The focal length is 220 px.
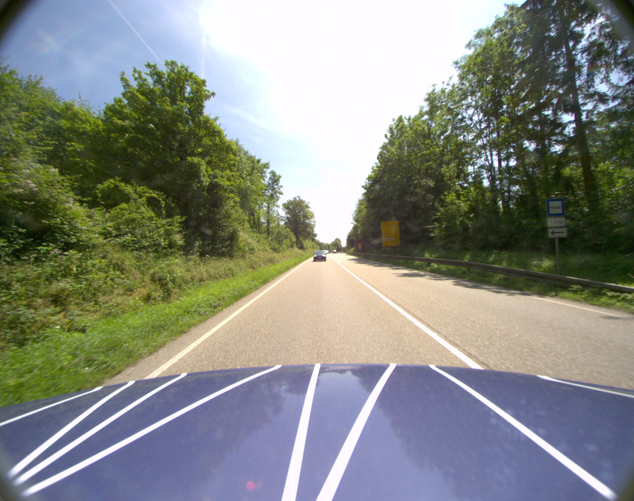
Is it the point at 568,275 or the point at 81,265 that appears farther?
the point at 568,275

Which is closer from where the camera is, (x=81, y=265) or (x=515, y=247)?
(x=81, y=265)

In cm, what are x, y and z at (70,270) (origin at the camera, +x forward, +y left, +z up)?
(623, 693, -50)

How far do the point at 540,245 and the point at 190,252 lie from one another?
19.5 m

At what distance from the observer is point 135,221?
9565 mm

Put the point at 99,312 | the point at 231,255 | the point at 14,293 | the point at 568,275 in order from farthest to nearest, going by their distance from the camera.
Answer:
the point at 231,255 → the point at 568,275 → the point at 99,312 → the point at 14,293

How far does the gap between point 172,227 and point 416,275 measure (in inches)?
541

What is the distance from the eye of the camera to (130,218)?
924 cm

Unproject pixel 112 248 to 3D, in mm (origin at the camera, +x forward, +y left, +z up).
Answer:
(8315, 7672, 183)

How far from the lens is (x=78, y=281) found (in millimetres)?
6056

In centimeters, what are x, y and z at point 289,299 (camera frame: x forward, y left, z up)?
(774, 99, -160)

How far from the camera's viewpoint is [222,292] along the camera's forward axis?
7.97 m

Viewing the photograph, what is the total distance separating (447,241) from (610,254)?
9437mm

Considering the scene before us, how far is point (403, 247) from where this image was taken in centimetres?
3256

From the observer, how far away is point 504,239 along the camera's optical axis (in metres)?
14.6

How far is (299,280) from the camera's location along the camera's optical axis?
12.2 m

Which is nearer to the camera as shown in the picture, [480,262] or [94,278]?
[94,278]

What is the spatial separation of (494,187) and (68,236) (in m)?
22.5

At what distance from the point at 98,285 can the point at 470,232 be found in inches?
824

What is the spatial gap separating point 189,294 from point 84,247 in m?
3.67

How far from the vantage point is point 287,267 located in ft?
65.9

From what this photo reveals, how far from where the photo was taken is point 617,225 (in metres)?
9.44

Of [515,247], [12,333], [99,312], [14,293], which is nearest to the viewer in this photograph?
[12,333]
